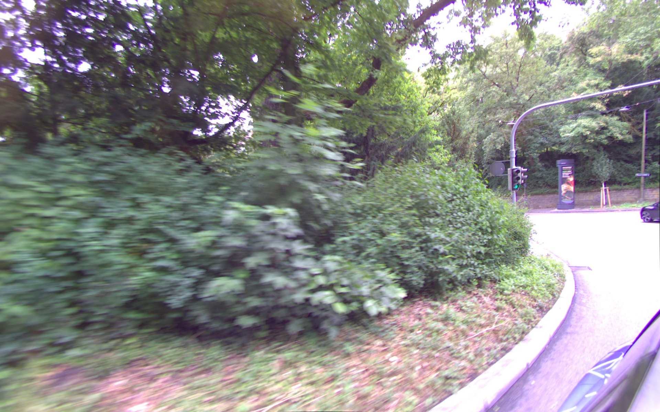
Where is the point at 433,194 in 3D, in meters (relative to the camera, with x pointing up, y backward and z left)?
(0.12, -5.33, -1.68)

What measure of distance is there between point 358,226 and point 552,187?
42.1m

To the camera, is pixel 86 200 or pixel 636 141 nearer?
pixel 86 200

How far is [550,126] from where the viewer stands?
40654 millimetres

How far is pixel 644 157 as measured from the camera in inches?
1353

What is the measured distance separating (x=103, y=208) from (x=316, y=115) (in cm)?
213

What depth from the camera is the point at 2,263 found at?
7.61 ft

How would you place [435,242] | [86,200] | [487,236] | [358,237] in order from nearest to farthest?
1. [86,200]
2. [358,237]
3. [435,242]
4. [487,236]

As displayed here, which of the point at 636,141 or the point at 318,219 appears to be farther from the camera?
the point at 636,141

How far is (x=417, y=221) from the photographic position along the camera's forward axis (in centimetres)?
516

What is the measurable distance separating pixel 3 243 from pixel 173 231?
3.39 feet

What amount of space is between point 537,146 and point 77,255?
4231 centimetres

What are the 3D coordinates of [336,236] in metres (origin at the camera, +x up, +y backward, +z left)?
(-0.38, -3.96, -0.12)

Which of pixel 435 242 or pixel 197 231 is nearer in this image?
pixel 197 231

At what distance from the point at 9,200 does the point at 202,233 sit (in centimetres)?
129

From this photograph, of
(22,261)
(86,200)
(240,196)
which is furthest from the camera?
(240,196)

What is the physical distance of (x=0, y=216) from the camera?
7.50 feet

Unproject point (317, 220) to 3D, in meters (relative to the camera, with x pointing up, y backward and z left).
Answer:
(-0.21, -4.14, 0.10)

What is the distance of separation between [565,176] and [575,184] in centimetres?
108

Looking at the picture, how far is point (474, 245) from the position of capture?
5.10 m

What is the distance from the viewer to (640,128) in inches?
1251

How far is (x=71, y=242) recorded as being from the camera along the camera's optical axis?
2.36 m

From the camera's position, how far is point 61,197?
101 inches
